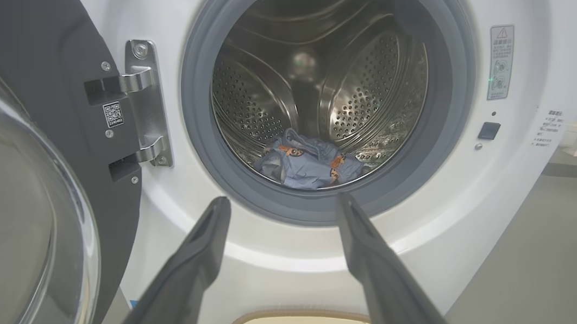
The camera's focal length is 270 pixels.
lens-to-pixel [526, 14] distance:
23.4 centimetres
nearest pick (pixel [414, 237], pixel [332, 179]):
pixel [414, 237]
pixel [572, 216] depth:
85.2 centimetres
